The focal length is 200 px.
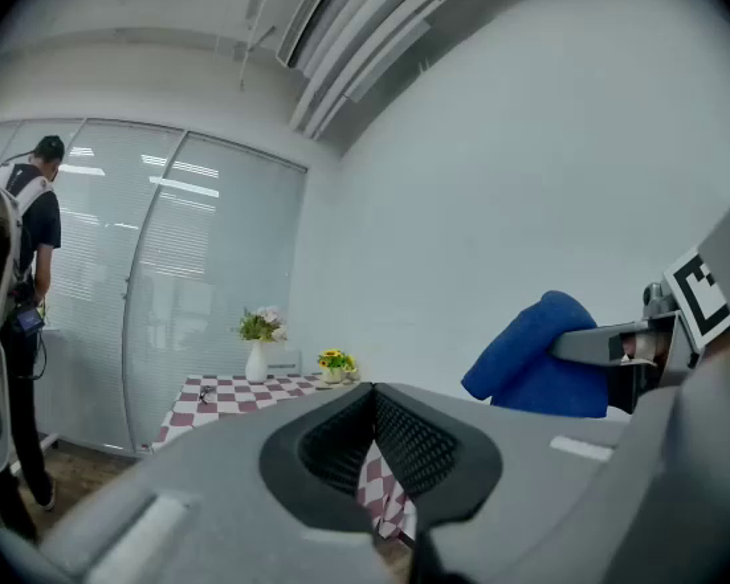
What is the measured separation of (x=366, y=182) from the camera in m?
1.26

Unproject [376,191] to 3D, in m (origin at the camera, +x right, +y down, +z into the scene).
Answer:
(0.069, -0.606, 1.119)

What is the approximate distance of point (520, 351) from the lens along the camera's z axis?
0.16 meters

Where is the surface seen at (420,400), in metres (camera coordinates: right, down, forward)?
(0.025, 0.051, 0.084)

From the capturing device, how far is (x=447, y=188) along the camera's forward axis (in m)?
0.70

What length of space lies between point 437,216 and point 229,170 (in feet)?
5.07

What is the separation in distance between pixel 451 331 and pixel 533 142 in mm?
673

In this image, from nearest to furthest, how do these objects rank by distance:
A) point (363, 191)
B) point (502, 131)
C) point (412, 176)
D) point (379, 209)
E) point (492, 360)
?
point (492, 360), point (502, 131), point (412, 176), point (379, 209), point (363, 191)

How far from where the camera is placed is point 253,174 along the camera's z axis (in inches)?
52.14

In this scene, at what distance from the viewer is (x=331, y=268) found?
145.5cm

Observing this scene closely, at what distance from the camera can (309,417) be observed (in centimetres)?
7.1

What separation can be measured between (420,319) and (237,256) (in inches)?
49.48

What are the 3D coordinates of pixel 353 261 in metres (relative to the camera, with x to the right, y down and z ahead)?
(-0.074, -0.187, 1.213)

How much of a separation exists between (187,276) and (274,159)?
3.762ft

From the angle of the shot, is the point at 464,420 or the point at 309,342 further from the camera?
the point at 309,342

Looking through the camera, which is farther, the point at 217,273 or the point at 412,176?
the point at 217,273

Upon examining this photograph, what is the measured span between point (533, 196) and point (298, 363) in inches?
60.86

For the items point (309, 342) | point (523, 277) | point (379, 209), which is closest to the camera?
point (523, 277)

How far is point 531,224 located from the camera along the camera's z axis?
17.01 inches

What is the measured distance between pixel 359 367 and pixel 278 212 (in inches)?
50.24

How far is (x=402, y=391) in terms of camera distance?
0.10m

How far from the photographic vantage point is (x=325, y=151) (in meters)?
1.68

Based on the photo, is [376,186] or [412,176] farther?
[376,186]
